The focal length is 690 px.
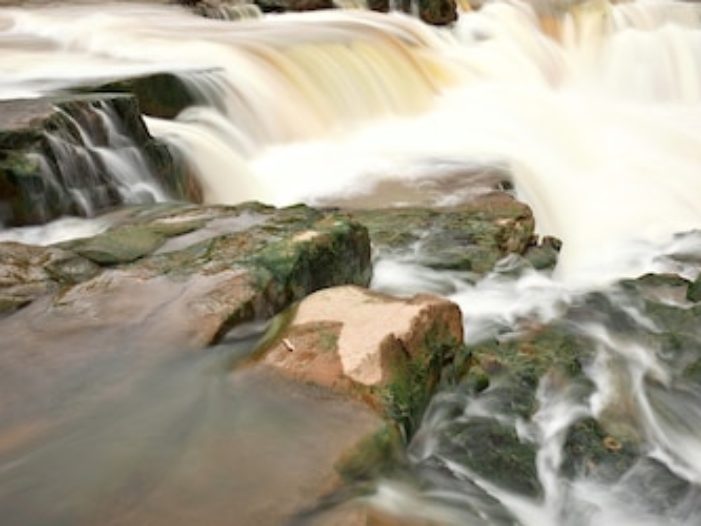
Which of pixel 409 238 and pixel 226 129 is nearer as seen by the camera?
pixel 409 238

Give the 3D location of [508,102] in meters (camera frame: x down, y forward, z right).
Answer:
(-1.99, 8.54, 1.96)

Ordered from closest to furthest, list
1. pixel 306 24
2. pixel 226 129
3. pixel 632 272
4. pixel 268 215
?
pixel 268 215 < pixel 632 272 < pixel 226 129 < pixel 306 24

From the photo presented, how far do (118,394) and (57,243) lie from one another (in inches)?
65.8

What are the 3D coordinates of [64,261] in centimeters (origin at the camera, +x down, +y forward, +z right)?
(0, 366, -149)

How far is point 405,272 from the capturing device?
4418mm

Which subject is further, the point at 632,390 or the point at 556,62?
the point at 556,62

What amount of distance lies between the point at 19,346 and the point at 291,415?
131cm

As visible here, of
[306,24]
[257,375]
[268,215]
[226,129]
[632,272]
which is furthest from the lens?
[306,24]

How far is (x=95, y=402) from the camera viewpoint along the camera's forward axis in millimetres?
2705

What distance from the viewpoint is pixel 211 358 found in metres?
2.93

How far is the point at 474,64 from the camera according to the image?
9.38m

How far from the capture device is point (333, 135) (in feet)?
24.0

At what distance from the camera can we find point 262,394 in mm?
2662

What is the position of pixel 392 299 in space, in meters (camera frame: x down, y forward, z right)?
(0.17, 3.16, 0.19)

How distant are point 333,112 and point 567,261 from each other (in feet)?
10.5

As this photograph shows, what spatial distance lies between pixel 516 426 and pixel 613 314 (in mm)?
1542

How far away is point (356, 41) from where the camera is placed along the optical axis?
8.51 m

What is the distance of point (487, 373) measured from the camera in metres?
3.37

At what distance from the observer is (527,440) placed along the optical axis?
9.66ft

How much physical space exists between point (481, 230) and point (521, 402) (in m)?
1.96

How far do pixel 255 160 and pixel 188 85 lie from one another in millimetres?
955
